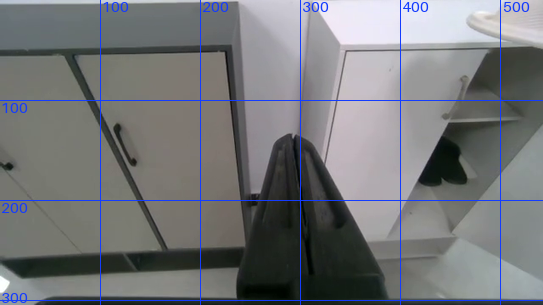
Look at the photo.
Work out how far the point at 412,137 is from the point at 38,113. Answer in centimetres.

73 cm

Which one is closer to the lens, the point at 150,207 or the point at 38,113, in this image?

The point at 38,113

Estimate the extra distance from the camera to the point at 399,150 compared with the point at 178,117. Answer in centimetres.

10 cm

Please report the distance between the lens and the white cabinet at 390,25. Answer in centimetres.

51 cm

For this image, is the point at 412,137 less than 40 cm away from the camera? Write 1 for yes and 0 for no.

0

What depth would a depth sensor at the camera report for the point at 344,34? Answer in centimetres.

48 cm

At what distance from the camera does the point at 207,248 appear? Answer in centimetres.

88 cm

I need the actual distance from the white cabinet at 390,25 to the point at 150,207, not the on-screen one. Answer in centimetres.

67 cm

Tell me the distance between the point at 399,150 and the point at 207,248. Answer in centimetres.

62 cm

